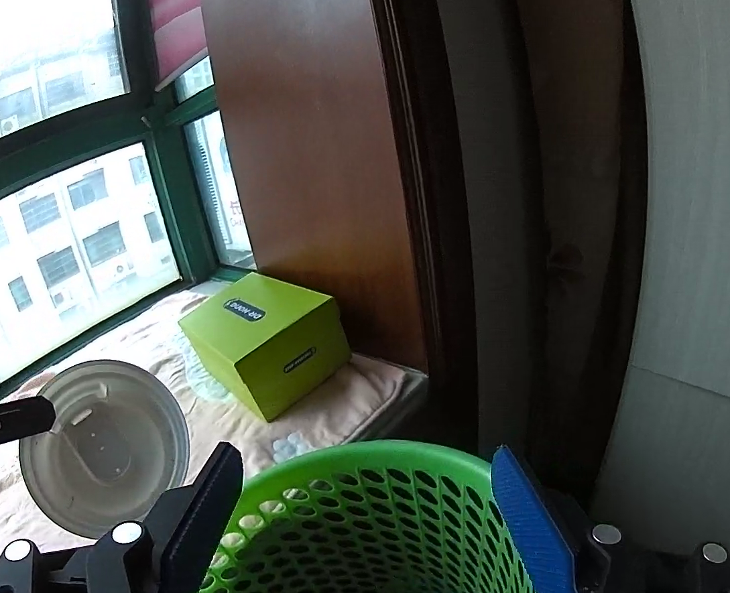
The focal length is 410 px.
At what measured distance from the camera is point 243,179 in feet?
1.80

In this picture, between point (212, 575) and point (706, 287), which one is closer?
point (212, 575)

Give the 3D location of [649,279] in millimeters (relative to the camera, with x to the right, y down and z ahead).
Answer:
(367, -33, 442)

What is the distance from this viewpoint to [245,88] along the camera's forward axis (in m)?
0.47

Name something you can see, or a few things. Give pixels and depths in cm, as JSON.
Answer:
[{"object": "basket", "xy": [363, 585], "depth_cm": 35.9}]

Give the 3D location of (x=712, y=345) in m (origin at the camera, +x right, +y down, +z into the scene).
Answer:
(0.458, 0.049, 0.398)

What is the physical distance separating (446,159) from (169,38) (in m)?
0.74

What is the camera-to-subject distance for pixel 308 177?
0.46 metres

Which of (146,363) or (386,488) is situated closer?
(386,488)

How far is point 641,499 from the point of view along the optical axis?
1.829ft

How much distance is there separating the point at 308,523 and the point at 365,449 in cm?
9.3

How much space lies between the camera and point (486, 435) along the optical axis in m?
0.62

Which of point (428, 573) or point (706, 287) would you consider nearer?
point (428, 573)

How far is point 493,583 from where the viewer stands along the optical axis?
0.892ft

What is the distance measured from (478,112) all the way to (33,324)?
968 mm

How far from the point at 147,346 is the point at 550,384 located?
78.1cm

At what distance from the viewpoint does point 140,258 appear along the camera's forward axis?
3.023 feet

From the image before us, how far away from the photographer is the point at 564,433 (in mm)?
753
